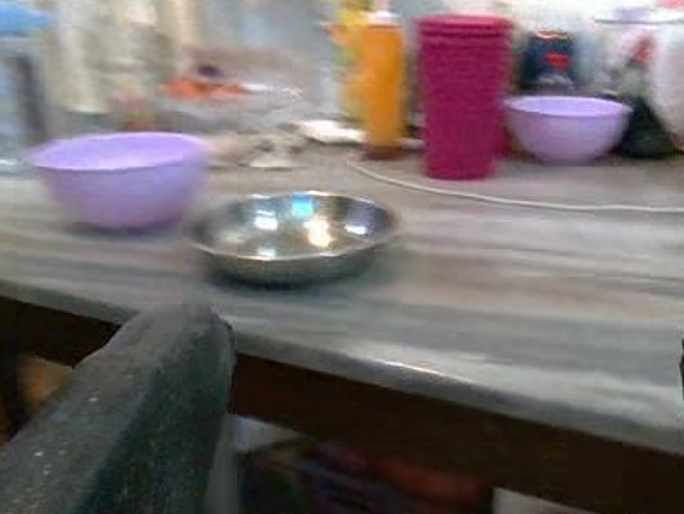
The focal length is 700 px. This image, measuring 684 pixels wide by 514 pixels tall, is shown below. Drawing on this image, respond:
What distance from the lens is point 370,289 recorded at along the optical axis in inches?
16.39

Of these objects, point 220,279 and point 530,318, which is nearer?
point 530,318

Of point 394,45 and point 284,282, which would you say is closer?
point 284,282

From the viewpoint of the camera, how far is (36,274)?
1.578 feet

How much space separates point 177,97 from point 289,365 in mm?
581

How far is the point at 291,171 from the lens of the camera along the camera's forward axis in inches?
27.29

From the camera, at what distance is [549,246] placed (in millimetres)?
471

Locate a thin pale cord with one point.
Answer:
(574, 208)

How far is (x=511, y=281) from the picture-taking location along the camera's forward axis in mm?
421

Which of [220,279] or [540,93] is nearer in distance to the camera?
[220,279]

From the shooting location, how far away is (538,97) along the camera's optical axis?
0.736 meters

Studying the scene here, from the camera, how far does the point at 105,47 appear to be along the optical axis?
1.081 m

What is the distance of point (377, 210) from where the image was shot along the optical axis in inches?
18.63

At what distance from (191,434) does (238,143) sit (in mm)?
699

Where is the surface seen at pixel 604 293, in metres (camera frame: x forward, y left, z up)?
(0.403, -0.155, -0.021)

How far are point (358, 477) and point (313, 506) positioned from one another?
107 millimetres

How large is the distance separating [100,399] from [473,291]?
354 mm

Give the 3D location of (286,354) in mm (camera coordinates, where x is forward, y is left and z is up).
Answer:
(363, 29, -51)
